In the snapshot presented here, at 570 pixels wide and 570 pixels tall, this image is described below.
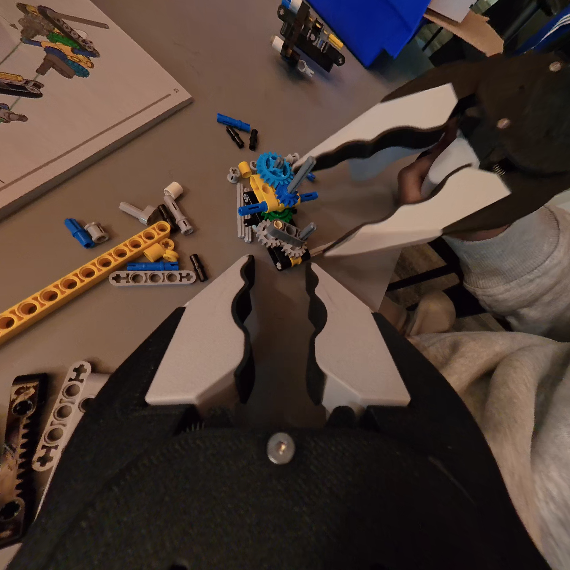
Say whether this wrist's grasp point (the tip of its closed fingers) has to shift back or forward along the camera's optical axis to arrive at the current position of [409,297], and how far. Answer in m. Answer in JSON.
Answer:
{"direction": "forward", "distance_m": 1.114}

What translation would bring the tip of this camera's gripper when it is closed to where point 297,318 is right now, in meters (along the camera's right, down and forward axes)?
(0.008, 0.037, 0.007)

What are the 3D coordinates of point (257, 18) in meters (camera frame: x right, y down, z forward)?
(-0.026, -0.245, 0.220)

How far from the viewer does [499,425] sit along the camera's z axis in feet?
0.479

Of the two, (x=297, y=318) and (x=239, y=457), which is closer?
(x=239, y=457)

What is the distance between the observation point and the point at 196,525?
0.133 feet

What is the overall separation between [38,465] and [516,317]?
1.287 feet

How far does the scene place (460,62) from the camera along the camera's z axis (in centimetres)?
14.1

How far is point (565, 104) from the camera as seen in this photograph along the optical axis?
127 mm

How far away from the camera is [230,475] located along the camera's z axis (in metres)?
0.046

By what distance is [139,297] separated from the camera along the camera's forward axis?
0.402 ft

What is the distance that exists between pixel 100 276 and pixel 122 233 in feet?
0.090

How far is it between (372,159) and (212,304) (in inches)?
6.19

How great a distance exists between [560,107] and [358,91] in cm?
19.3

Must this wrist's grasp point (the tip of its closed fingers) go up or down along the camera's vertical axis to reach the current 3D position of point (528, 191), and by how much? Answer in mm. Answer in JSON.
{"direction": "up", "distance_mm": 36}

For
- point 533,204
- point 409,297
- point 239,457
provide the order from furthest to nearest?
point 409,297
point 533,204
point 239,457

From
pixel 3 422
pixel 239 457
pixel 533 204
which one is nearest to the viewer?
pixel 239 457

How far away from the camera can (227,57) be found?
7.56 inches

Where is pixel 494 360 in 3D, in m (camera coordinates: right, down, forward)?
(0.164, 0.059, 0.187)

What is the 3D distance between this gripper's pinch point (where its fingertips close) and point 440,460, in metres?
0.118

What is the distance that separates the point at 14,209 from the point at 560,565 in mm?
293

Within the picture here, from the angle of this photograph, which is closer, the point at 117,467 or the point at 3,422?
the point at 117,467

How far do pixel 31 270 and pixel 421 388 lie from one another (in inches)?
6.30

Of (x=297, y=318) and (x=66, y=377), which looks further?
(x=297, y=318)

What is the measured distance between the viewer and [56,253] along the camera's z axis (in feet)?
0.367

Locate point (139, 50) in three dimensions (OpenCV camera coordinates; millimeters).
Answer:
(-94, -151, 154)

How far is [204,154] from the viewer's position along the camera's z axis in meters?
0.160
